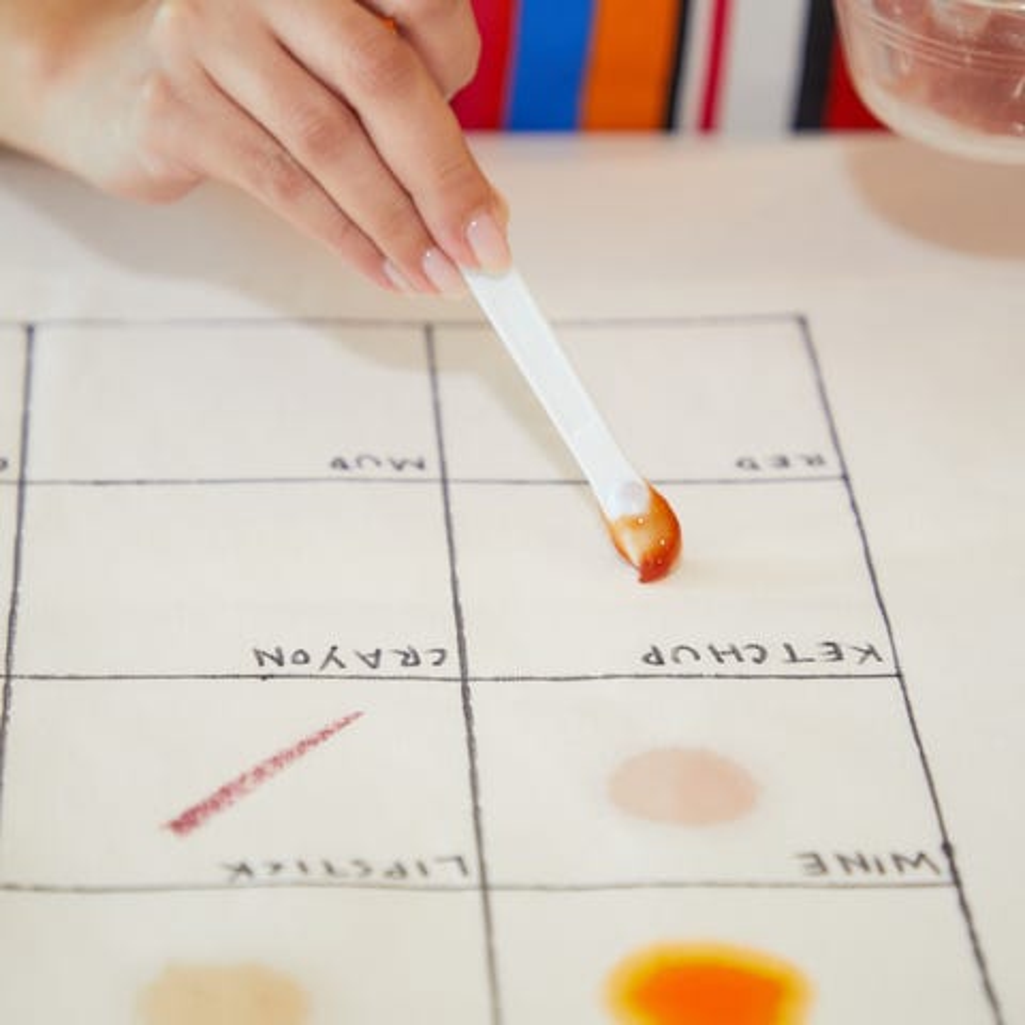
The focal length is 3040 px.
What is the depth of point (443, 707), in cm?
70.7
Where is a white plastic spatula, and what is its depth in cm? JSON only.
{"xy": [579, 426], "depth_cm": 74.2}
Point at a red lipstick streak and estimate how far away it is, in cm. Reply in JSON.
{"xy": [253, 780], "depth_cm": 68.9}
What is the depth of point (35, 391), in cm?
78.5
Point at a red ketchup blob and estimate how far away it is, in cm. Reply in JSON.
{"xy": [648, 539], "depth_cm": 74.0}
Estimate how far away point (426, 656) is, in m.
0.720
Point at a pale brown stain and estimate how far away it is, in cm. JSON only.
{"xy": [684, 786], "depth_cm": 69.3}
